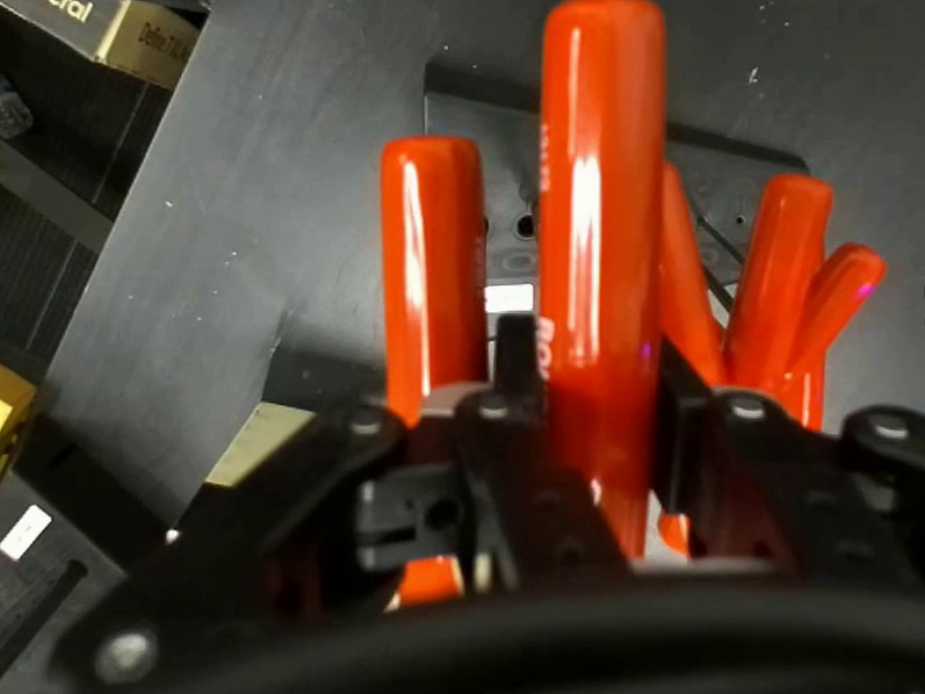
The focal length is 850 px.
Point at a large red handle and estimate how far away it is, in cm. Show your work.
Location: (604, 30)
Edge pixels: (539, 274), (655, 276)
Apparent size = sqrt((655 - 539)^2 + (276 - 274)^2) = 116 px
Physical size ≈ 1.9 cm
Distance from the camera = focal length * physical size / apparent size = 850 * 1.9 / 116 = 13.9 cm
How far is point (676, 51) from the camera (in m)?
0.44
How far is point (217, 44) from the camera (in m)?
0.46
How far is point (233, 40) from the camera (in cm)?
45.4
